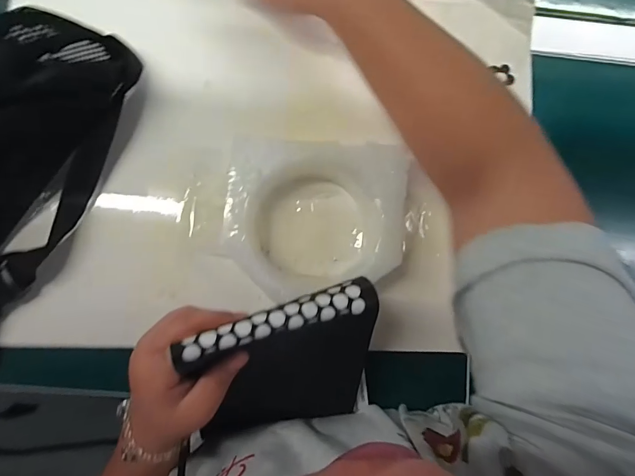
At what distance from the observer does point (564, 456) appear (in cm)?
17.3

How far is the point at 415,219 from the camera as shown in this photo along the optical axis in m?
0.35

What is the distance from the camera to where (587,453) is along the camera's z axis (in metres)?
0.17

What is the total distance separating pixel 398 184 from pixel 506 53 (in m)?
0.18

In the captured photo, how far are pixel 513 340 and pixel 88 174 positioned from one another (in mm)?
333

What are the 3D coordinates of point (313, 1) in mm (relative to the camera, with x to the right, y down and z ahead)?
(-3, -187, 302)

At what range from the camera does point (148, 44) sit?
0.34 metres

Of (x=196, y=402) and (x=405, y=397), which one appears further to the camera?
(x=405, y=397)

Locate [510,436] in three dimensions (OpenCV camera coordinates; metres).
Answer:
(0.095, 0.098, 0.195)

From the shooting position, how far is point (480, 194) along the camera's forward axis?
28.4 centimetres

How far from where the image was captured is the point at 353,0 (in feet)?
0.96

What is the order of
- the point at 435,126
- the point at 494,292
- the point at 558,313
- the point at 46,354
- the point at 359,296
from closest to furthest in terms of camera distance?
the point at 558,313, the point at 494,292, the point at 359,296, the point at 435,126, the point at 46,354

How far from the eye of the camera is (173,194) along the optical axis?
329 mm

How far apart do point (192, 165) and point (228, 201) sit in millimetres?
63

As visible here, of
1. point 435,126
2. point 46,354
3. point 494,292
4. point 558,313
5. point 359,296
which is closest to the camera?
point 558,313

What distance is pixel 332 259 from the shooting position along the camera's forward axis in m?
0.34

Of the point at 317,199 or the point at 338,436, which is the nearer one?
the point at 338,436

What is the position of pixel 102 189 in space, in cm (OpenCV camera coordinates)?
(-18.8, -4.2, 32.0)

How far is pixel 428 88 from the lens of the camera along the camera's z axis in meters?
0.29

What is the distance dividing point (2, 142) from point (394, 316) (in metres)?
0.36

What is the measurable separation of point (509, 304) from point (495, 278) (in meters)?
0.02

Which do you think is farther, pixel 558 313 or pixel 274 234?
pixel 274 234
